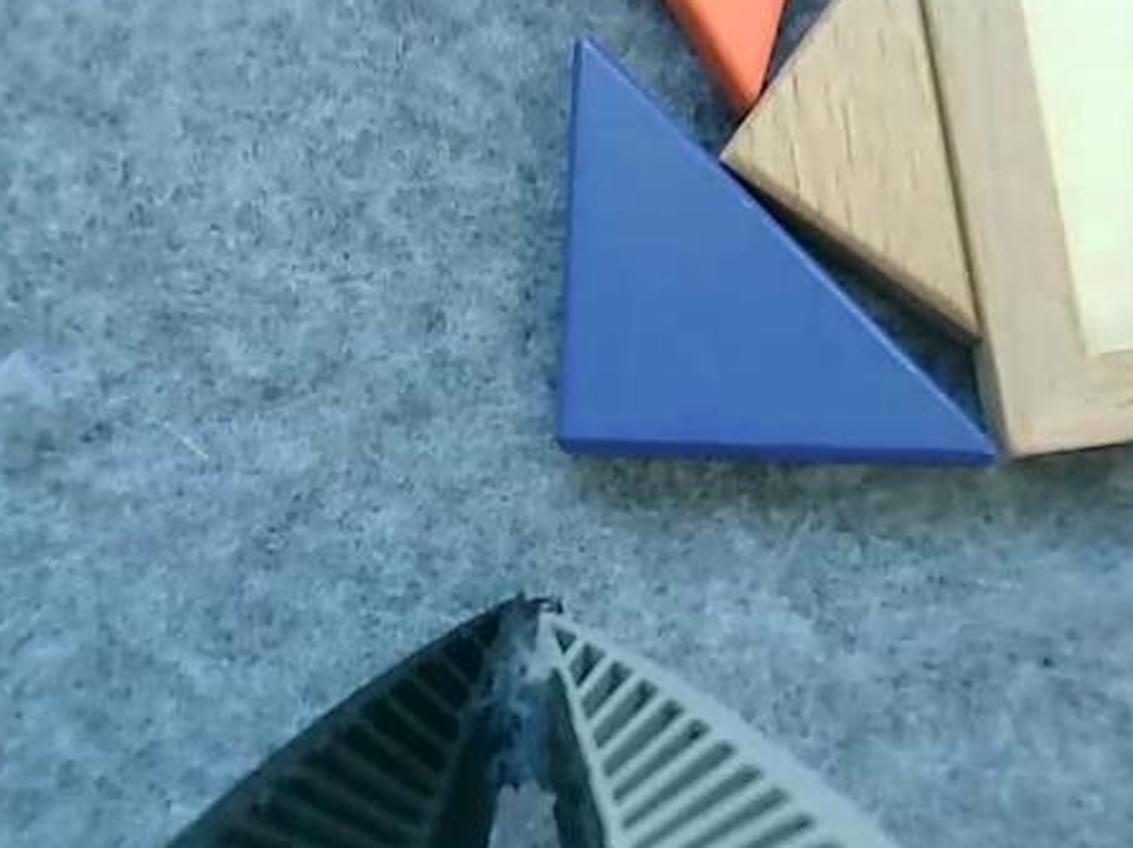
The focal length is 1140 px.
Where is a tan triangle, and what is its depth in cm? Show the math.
Location: (877, 161)
Edge pixels: (728, 162), (940, 123)
Span in the image = sqrt((940 - 728)^2 + (162 - 123)^2) = 216 px
Physical span: about 2.2 cm
Depth = focal length * physical span / span in the image = 1140 * 2.2 / 216 = 11.6 cm
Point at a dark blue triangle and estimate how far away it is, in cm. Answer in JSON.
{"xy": [699, 313], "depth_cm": 12.0}
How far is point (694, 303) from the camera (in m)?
0.120
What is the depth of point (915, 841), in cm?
12.6
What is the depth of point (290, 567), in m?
0.133
